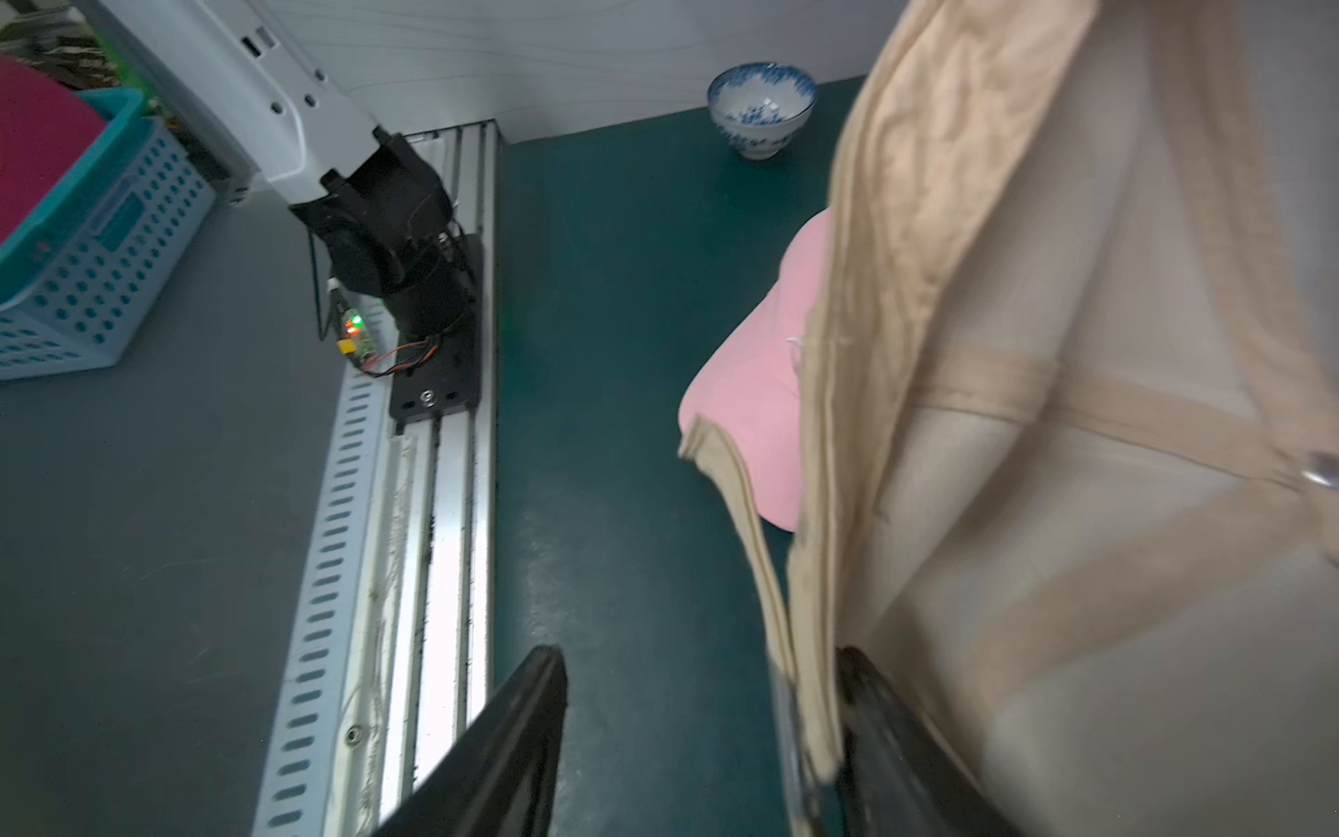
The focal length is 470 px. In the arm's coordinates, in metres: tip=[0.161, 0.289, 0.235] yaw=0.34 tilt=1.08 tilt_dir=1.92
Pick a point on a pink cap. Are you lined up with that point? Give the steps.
Pink cap: at (746, 385)
Where the gripper would land, going straight down: (689, 733)
Gap right in the picture ≈ 0.045 m
Gap up in the picture ≈ 0.222 m
Picture right, in the arm's axes = (cos(yaw), sin(yaw)) = (cos(0.34), sin(0.34)) = (0.943, 0.333)
Picture up, in the arm's axes = (-sin(yaw), cos(yaw)) = (-0.333, 0.943)
Move = gap right × picture right + gap up × picture up = 0.045 × (0.943, 0.333) + 0.222 × (-0.333, 0.943) = (-0.031, 0.224) m
Target = tip + move = (0.161, 0.289) + (-0.031, 0.224) = (0.130, 0.513) m
Distance to move = √((-0.031)² + 0.224²) = 0.226 m
Lined up (within 0.02 m)? 0.226 ≥ 0.02, so no
